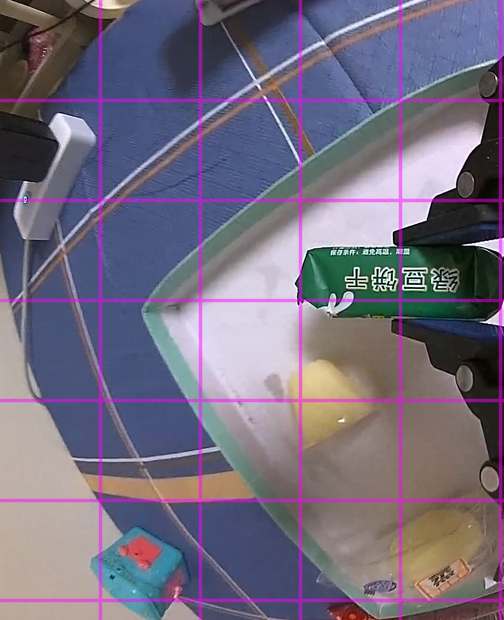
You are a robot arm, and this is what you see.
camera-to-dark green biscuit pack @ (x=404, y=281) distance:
3.8 inches
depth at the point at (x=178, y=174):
7.9 inches
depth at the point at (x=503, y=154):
2.0 inches
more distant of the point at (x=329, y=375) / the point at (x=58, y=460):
The point at (x=58, y=460)
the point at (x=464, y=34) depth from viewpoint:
4.2 inches
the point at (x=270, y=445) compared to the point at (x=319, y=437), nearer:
The point at (x=319, y=437)
